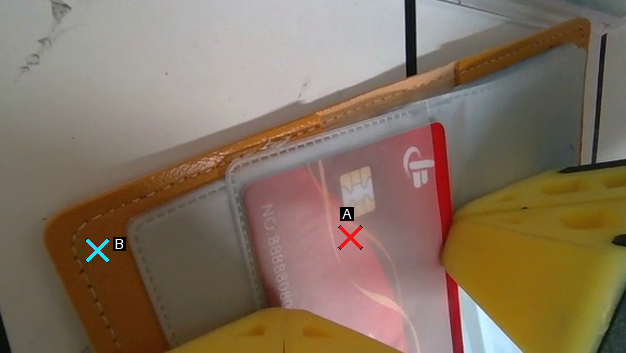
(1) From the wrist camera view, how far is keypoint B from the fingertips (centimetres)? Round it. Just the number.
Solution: 4
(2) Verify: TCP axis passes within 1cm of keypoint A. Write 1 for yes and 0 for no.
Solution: 0
